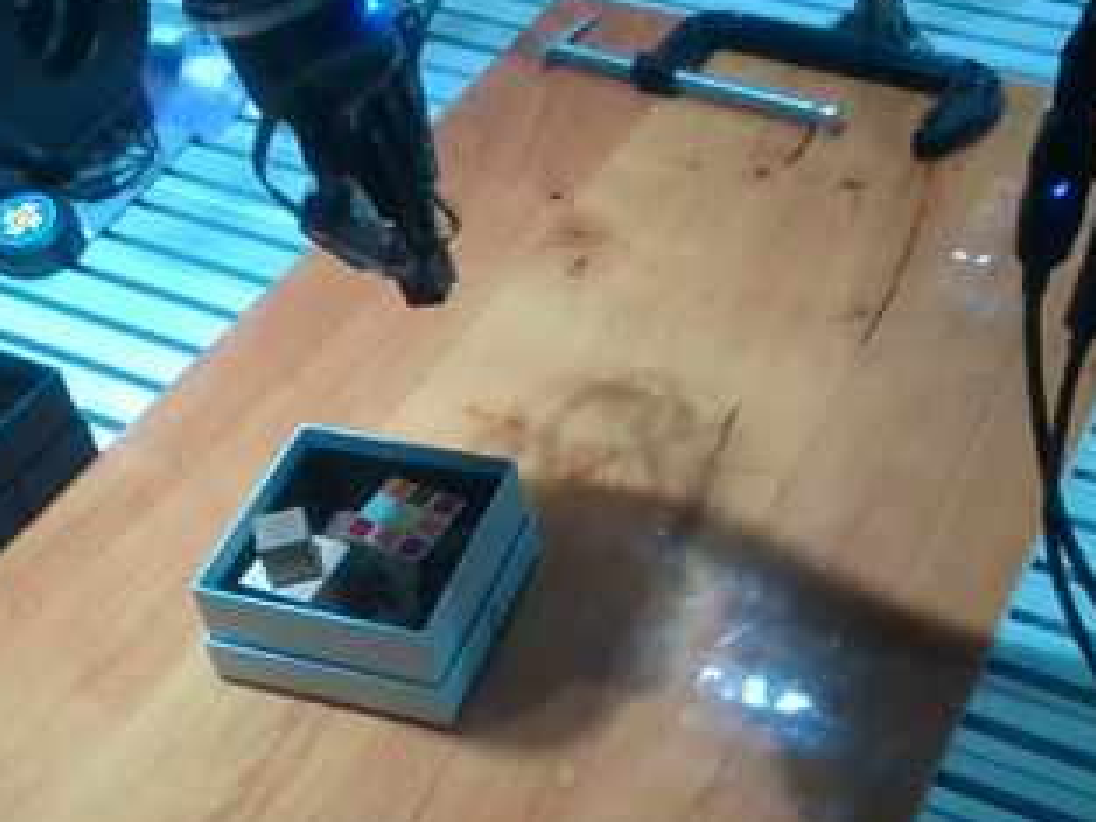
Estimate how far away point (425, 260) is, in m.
0.809
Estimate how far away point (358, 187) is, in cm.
75.9
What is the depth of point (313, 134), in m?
0.732
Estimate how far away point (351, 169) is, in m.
0.746
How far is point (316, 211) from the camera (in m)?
0.737
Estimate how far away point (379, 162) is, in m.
0.759
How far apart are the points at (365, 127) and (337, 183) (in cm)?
3.1
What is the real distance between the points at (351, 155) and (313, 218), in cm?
3.5
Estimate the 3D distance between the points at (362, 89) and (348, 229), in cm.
6.2
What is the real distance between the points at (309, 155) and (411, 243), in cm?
7.2
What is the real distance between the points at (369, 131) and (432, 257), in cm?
9.2
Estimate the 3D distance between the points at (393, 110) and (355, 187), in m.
0.043
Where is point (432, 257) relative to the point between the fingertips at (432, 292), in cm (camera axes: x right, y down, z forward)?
0.1, -1.6, -0.9
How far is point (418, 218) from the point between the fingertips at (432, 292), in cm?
4.1
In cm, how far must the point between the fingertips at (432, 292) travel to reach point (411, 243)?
4.9
